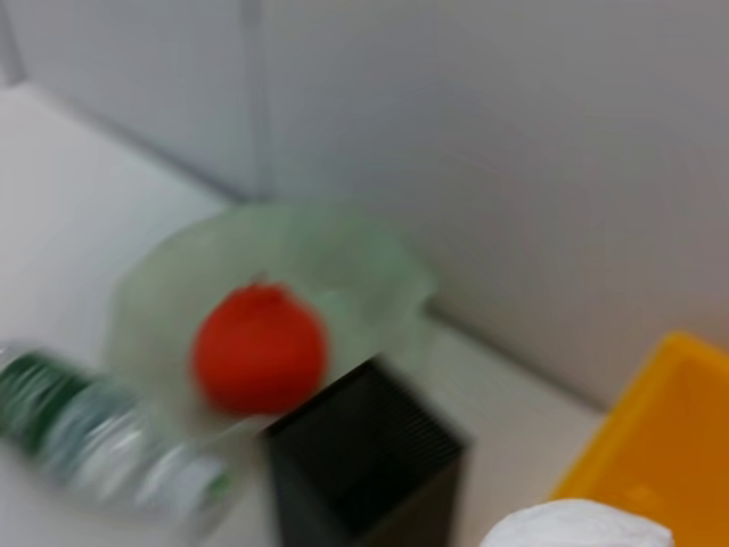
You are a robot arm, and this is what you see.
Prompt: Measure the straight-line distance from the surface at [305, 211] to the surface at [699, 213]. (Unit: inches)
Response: Roughly 11.5 inches

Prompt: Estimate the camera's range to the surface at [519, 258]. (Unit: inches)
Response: Roughly 18.0 inches

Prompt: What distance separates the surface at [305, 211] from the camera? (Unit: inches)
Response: Roughly 21.6 inches

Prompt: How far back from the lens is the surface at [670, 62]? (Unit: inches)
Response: Roughly 12.8 inches

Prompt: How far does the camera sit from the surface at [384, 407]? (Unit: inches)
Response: Roughly 14.2 inches

